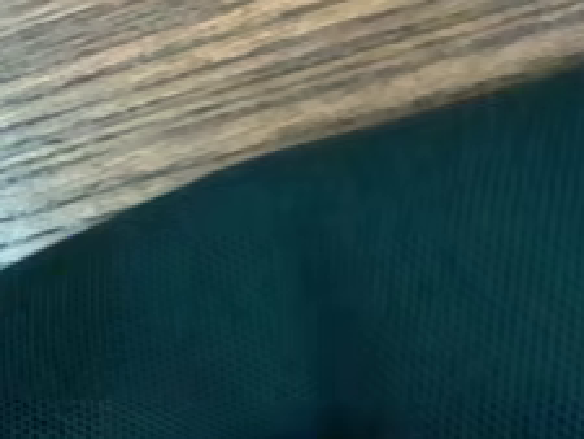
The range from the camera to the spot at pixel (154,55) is 100 mm.
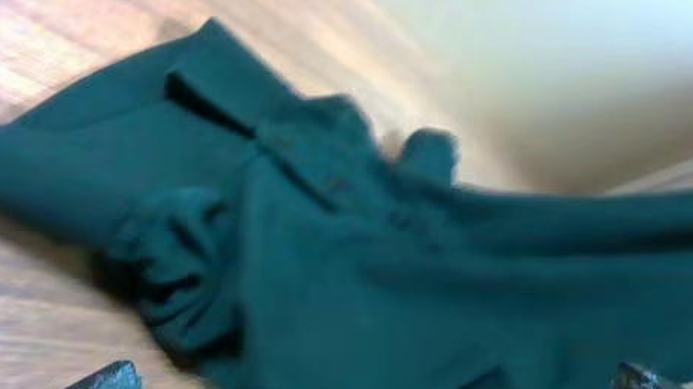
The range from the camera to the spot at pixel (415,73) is 601 mm.
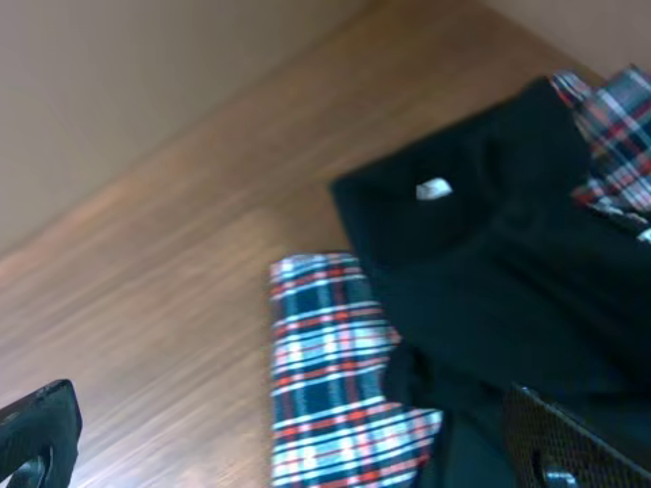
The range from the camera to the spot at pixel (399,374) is 304 mm.
